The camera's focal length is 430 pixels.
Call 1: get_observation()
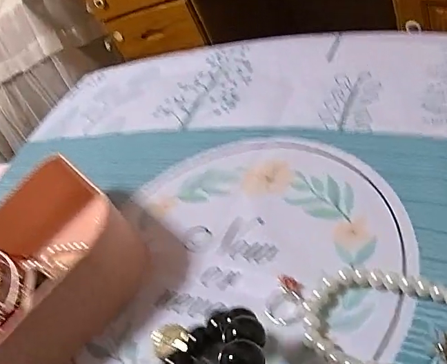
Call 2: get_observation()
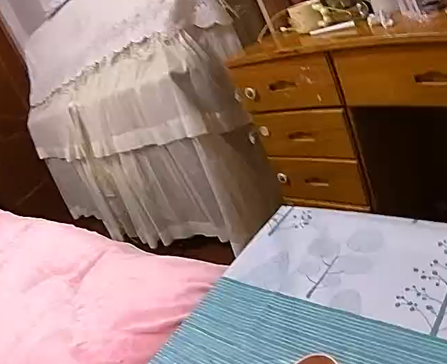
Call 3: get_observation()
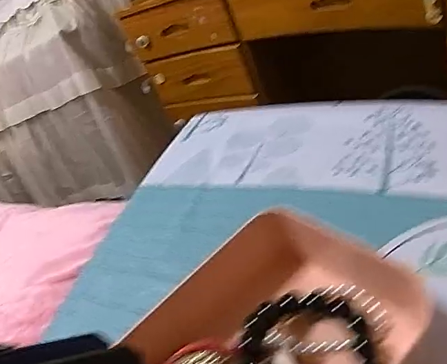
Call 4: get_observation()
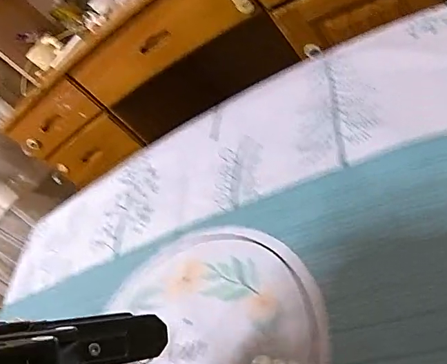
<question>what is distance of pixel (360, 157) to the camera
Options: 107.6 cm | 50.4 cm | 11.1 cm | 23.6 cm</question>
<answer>23.6 cm</answer>
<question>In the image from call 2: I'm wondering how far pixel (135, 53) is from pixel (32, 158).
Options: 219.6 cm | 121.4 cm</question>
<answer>219.6 cm</answer>
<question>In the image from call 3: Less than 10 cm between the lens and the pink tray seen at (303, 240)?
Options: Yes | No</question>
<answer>No</answer>
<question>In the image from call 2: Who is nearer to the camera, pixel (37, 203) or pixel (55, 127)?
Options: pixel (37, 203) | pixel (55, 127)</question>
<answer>pixel (55, 127)</answer>
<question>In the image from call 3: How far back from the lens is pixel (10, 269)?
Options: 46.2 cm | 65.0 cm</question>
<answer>65.0 cm</answer>
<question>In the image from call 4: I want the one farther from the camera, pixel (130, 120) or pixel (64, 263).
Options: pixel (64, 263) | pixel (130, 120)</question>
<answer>pixel (130, 120)</answer>
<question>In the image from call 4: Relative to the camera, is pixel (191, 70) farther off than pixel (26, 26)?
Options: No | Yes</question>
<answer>No</answer>
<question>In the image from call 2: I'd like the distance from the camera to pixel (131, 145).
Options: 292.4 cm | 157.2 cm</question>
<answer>157.2 cm</answer>
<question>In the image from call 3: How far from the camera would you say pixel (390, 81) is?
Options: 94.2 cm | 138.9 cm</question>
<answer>94.2 cm</answer>
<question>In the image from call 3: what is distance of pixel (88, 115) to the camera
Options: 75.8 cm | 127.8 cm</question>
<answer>127.8 cm</answer>
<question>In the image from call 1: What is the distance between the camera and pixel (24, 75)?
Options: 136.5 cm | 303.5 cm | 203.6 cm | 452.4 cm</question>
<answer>136.5 cm</answer>
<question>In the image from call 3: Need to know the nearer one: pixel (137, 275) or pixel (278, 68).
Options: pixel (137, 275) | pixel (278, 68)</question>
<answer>pixel (137, 275)</answer>
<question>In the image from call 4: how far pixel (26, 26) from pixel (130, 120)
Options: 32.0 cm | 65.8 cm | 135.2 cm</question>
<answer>65.8 cm</answer>
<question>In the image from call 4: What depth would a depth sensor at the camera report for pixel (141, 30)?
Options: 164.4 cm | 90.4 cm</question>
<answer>90.4 cm</answer>
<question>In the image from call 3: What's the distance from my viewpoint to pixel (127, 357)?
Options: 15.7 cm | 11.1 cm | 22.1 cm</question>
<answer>15.7 cm</answer>
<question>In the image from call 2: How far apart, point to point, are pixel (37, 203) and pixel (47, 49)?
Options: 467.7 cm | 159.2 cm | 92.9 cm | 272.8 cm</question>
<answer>159.2 cm</answer>
